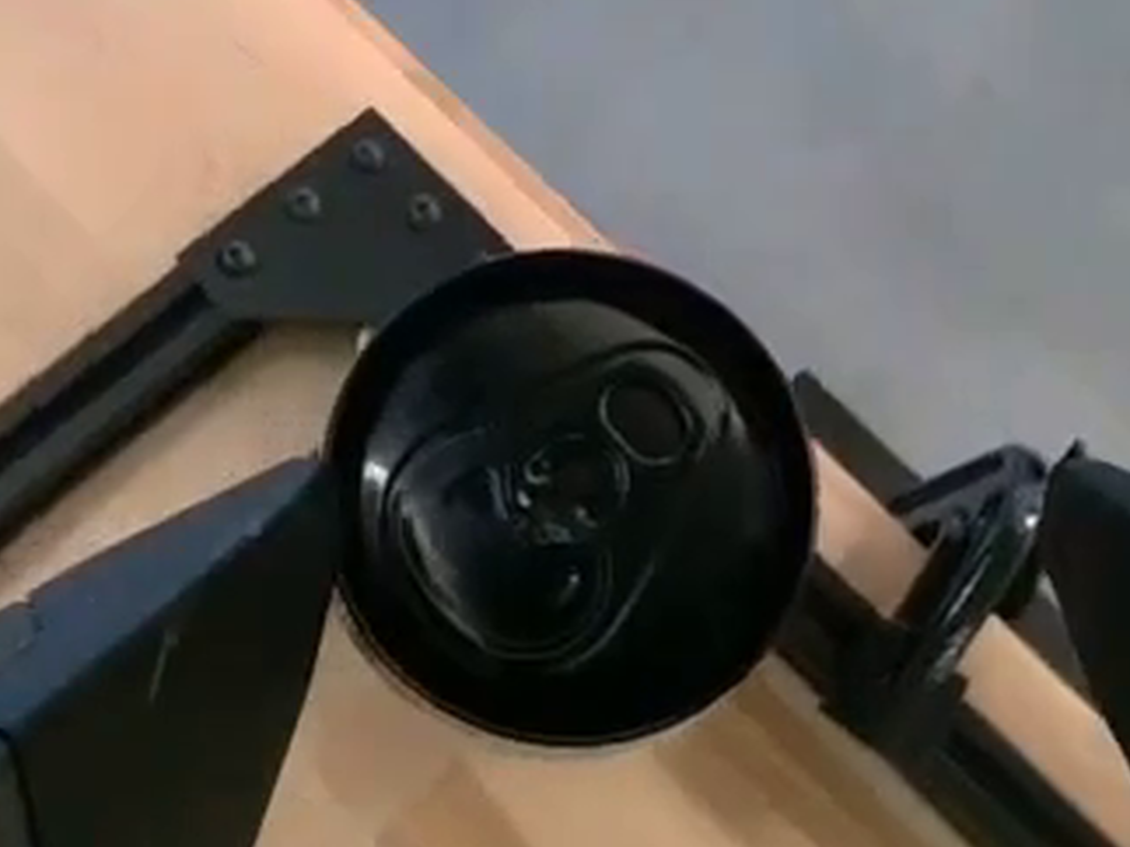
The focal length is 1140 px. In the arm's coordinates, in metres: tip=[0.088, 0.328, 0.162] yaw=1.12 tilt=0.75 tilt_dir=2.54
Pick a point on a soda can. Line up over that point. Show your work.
Soda can: at (571, 495)
Going straight down, the gripper lands at: (687, 539)
Gap right in the image ≈ -0.012 m
Gap up in the image ≈ 0.005 m
Image right, in the arm's axes = (cos(yaw), sin(yaw)) = (cos(1.12), sin(1.12)) = (0.436, 0.900)
Image up, in the arm's axes = (-sin(yaw), cos(yaw)) = (-0.900, 0.436)
Move = gap right × image right + gap up × image up = -0.012 × (0.436, 0.900) + 0.005 × (-0.900, 0.436) = (-0.010, -0.009) m
Goal = tip + move = (0.088, 0.328) + (-0.010, -0.009) = (0.078, 0.319) m
Distance to move = √((-0.010)² + (-0.009)²) = 0.013 m
Lined up already (within 0.02 m)? 0.013 < 0.02, so yes
